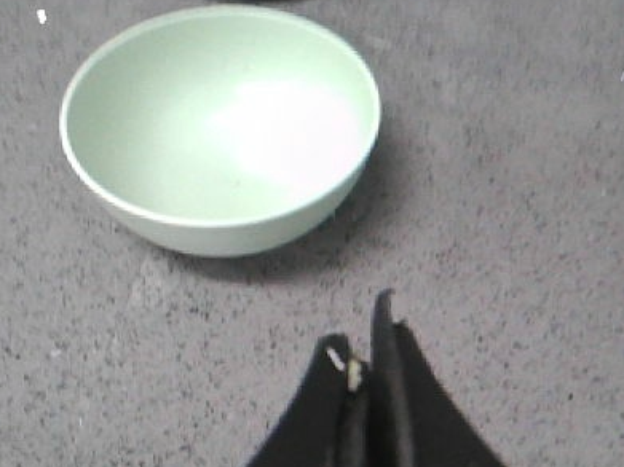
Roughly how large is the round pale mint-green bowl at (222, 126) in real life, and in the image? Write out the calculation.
True size ≈ 13.0 cm
Edges: (59, 131), (379, 131)
Size in the image = 379 - 59 = 320 px
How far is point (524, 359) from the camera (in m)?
0.32
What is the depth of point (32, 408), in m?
0.30
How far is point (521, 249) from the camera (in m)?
0.36
